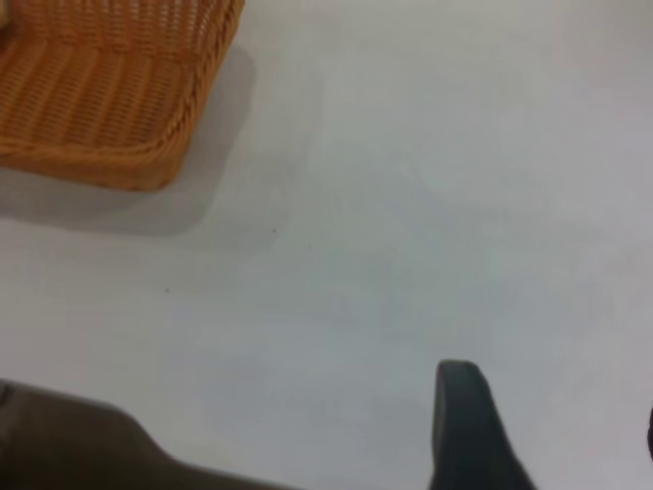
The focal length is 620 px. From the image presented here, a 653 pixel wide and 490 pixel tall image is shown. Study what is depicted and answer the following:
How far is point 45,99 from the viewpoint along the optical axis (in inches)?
20.12

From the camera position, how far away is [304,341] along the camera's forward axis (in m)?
0.438

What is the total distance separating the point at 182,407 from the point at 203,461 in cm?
3.8

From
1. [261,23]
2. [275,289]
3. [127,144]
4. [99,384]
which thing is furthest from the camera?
[261,23]

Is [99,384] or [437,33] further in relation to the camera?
[437,33]

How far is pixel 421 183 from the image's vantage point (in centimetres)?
50.6

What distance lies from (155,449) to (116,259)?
0.140 meters

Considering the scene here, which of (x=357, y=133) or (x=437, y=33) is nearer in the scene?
(x=357, y=133)

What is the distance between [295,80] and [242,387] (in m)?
0.274

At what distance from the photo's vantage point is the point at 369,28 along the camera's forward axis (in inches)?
22.83

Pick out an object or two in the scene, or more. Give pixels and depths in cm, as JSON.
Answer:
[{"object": "basket", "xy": [103, 101], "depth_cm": 51.3}]

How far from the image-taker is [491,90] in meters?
0.556

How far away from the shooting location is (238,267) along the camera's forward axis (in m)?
0.460

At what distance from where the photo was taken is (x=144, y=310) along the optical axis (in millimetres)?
440

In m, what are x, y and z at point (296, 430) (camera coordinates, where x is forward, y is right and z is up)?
(0.410, -0.016, -0.119)

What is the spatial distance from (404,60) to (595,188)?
7.83 inches

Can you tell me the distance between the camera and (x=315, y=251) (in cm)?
47.1

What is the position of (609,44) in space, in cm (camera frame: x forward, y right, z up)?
(59.2, 27.3, 19.5)
